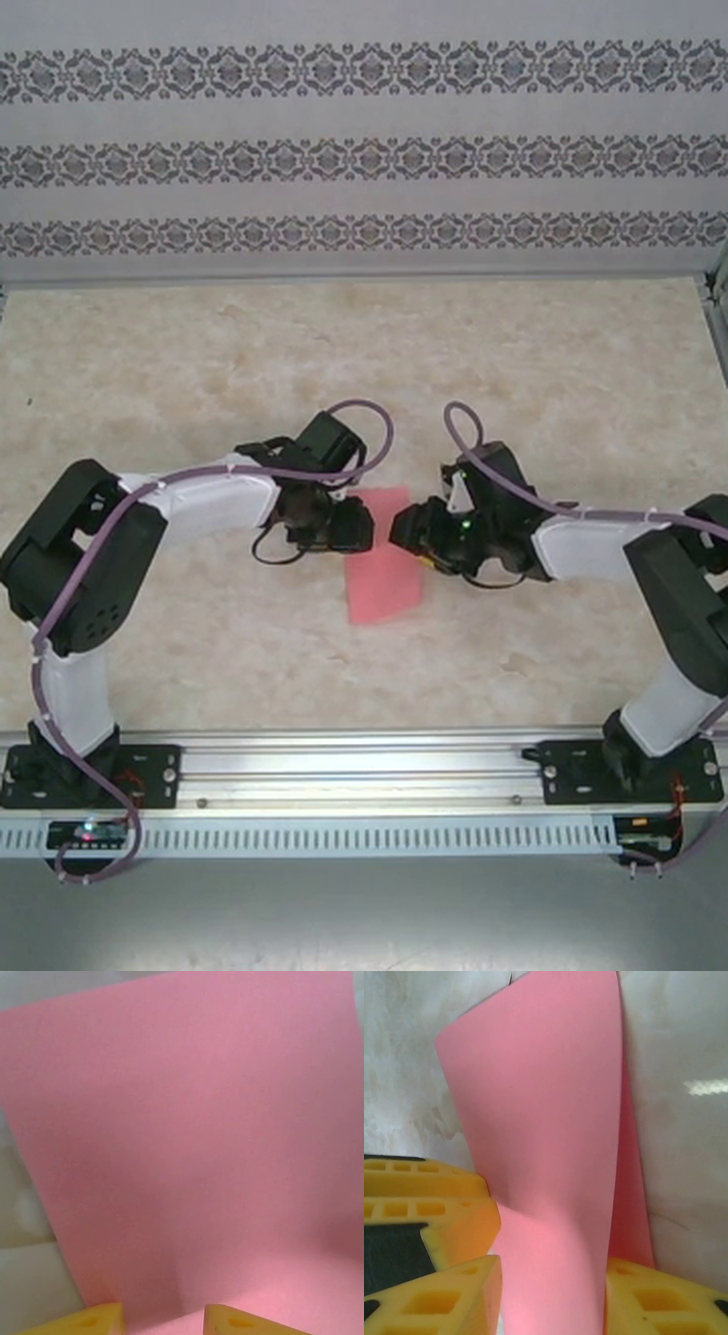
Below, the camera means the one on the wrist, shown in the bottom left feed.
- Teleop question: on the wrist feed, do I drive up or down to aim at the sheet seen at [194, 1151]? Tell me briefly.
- Camera frame says up.
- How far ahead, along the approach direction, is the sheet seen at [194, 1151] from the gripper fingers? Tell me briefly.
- Roughly 0.016 metres.
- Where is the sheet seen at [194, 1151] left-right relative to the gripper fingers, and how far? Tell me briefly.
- 0.007 metres right or so.
